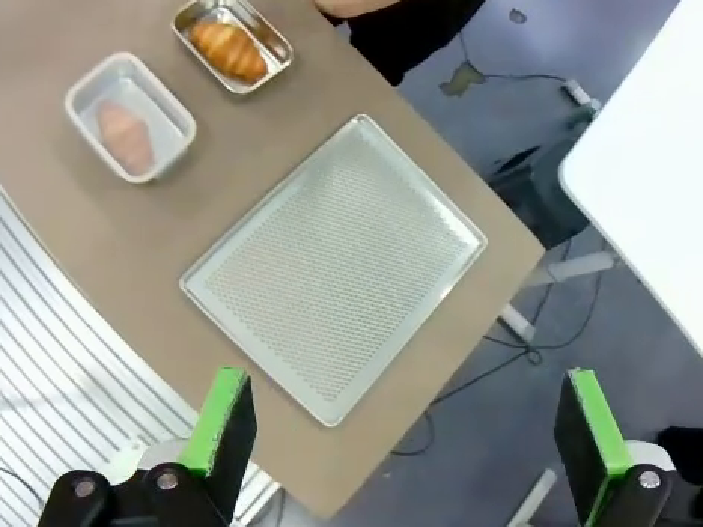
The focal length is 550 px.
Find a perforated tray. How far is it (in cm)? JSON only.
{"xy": [322, 283], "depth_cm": 81.1}
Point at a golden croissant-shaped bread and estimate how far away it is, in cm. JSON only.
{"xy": [226, 44], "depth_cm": 78.4}
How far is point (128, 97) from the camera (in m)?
0.76
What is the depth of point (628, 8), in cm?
256.4
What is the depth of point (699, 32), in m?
1.33
